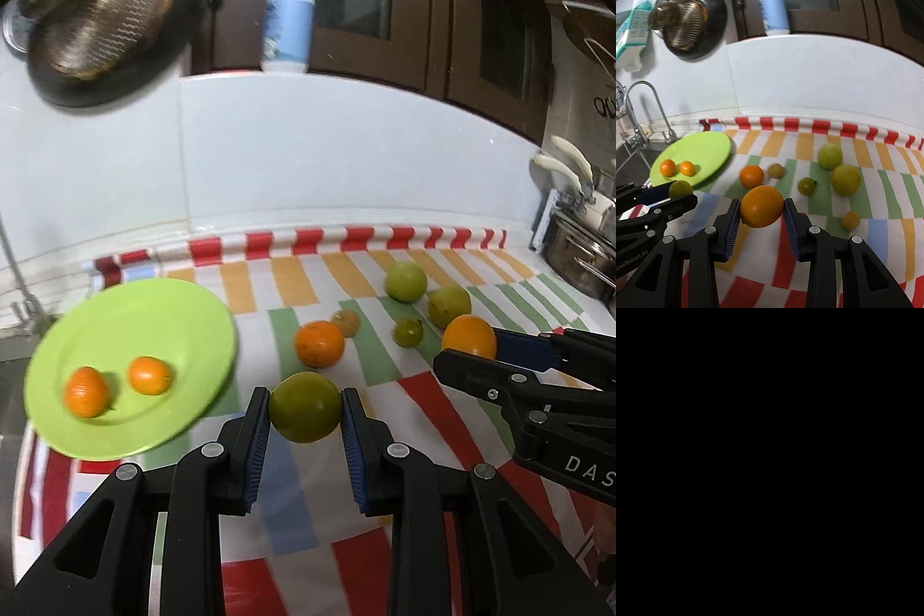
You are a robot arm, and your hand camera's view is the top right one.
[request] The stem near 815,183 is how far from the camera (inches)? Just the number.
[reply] 8.3
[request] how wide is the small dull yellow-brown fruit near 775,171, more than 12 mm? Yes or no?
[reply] Yes.
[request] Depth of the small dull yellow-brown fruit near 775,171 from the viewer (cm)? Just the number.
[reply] 24.6
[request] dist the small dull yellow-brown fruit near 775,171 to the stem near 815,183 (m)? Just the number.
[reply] 0.070
